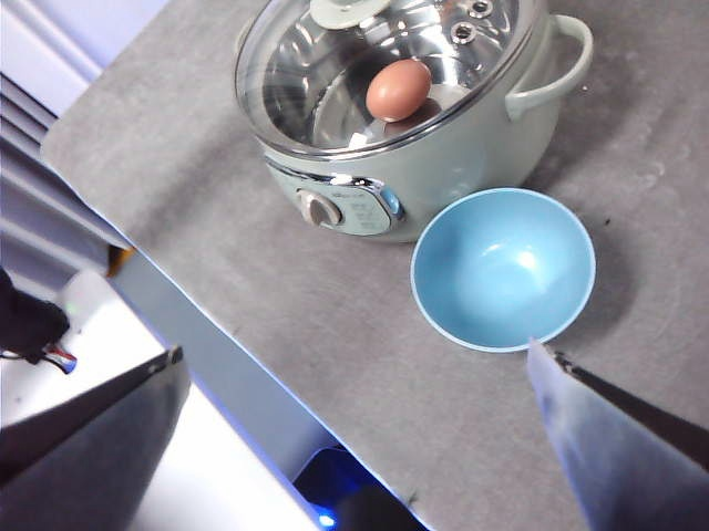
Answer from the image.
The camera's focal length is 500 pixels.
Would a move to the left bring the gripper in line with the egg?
Nope
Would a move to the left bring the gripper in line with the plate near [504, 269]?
Nope
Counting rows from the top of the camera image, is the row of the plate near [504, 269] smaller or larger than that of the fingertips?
Smaller
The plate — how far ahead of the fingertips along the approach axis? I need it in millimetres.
~244 mm
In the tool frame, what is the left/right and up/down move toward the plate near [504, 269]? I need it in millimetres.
Right: 110 mm; down: 72 mm
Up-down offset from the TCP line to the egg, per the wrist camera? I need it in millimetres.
Up: 57 mm
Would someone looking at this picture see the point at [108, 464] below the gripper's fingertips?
Yep
